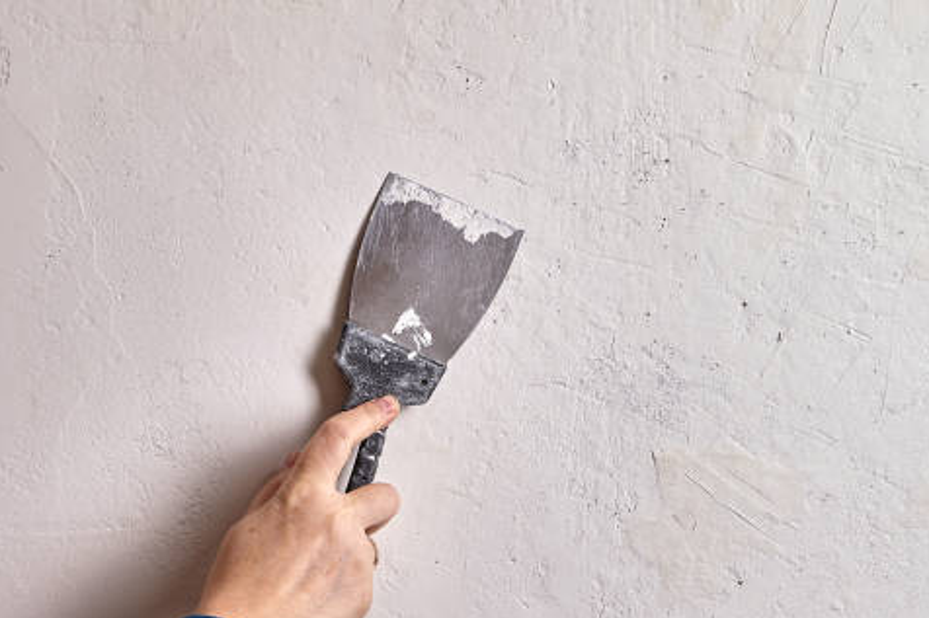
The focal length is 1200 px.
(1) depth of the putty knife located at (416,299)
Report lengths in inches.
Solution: around 26.7 in
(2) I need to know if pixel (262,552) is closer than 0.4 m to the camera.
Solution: no
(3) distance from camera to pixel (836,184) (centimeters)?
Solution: around 70.4 cm
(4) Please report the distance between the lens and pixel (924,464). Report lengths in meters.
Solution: around 0.712 m
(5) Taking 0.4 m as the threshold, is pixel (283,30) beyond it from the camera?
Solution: yes
